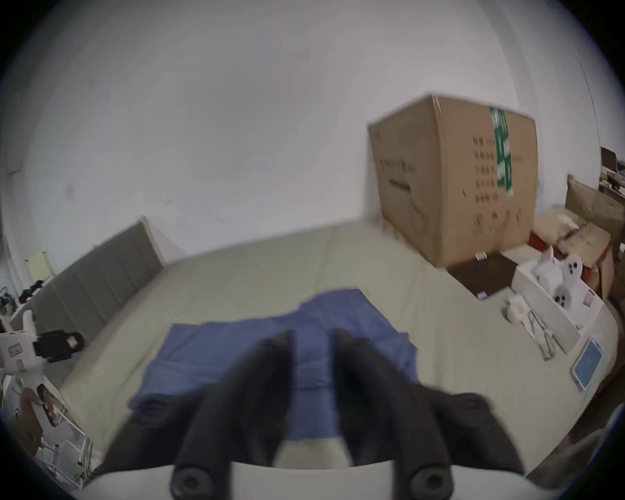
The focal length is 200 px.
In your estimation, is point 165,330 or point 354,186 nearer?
point 165,330

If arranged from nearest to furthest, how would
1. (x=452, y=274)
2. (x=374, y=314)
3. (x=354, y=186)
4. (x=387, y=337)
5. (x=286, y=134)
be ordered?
1. (x=387, y=337)
2. (x=374, y=314)
3. (x=452, y=274)
4. (x=286, y=134)
5. (x=354, y=186)

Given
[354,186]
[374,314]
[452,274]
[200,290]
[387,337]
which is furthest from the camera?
[354,186]

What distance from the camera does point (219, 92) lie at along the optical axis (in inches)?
30.37

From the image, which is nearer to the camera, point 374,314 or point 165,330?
point 374,314

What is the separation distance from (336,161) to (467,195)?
2.285 feet

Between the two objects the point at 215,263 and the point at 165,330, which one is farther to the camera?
the point at 215,263

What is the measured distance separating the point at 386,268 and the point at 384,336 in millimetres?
288

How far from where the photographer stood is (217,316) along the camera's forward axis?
56.8 centimetres

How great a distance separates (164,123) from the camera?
0.802m

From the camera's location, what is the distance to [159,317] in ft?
1.966

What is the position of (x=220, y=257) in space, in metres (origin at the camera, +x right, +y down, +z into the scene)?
(-0.516, 0.042, 1.038)

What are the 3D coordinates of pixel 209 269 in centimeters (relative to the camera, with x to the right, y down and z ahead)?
(-53.0, 10.1, 92.2)

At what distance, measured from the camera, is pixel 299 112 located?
2.825ft

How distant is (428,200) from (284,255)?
623 millimetres

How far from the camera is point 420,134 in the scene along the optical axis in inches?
18.08

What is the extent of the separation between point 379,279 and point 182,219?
46.28 inches

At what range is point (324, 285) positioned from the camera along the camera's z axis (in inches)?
24.57

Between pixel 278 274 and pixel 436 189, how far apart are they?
0.612 m

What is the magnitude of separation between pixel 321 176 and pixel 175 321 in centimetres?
95.8

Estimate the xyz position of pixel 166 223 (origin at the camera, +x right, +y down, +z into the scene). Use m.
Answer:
(-0.973, -0.177, 1.080)

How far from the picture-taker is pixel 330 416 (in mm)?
250

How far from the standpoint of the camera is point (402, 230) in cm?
80.3
